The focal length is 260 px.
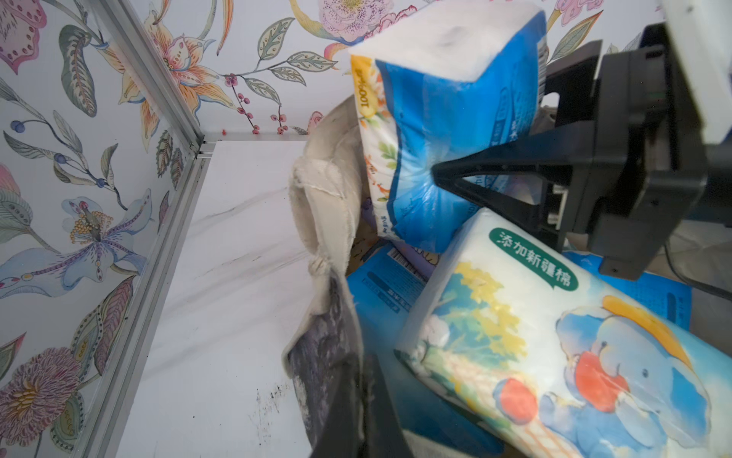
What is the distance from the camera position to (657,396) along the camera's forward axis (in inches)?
3.99

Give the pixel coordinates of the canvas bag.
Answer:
(329,205)

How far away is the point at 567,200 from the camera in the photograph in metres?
0.11

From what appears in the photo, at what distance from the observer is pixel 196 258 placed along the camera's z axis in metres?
0.41

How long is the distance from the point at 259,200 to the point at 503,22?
0.44 m

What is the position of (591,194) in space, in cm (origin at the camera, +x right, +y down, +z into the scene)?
(9.0, -1.1, 10.1)

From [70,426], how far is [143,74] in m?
0.49

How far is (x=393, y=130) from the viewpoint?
0.441 ft

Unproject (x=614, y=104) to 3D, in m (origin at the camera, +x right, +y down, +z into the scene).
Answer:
(0.101, -0.045, 0.103)

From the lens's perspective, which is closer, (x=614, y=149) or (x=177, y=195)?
(x=614, y=149)

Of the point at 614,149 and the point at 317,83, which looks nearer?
the point at 614,149

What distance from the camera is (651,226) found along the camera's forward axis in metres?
0.09

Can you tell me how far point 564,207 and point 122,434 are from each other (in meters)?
0.49

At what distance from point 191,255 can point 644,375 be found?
502 mm

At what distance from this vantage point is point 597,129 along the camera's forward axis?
9.9 centimetres

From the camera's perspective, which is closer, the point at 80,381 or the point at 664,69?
the point at 664,69

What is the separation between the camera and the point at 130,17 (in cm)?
38.5

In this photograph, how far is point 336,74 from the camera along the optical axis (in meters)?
0.50
